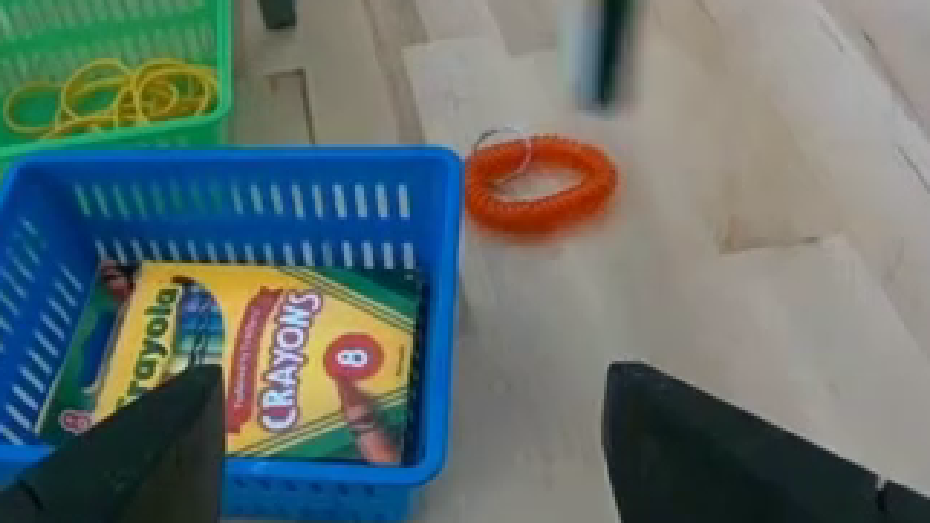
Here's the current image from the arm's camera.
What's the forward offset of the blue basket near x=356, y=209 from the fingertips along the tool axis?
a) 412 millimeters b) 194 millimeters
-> b
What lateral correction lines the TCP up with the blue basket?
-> left by 4 millimeters
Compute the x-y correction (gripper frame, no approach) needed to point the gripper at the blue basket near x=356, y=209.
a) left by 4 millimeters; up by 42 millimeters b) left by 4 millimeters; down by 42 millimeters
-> b
